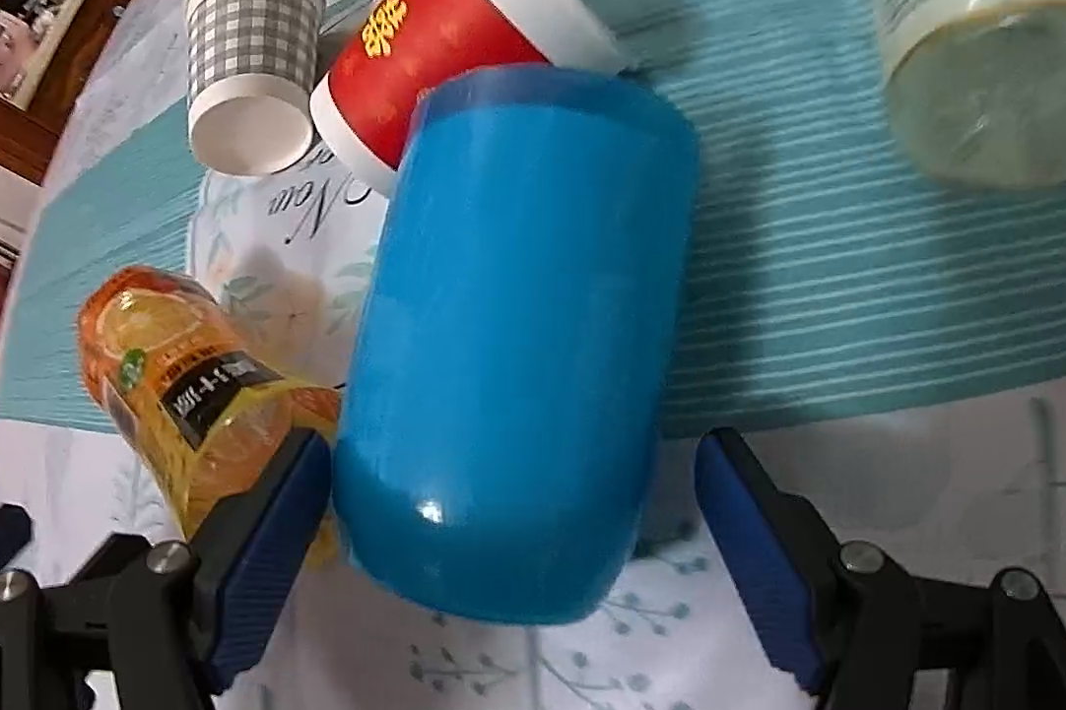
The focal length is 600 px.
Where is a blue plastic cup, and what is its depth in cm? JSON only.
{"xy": [510, 346], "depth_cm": 9.9}
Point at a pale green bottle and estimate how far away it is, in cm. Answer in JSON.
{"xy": [993, 1], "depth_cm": 6.8}
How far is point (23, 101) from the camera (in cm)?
102.4
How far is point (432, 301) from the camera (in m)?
0.106
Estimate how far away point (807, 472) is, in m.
0.115
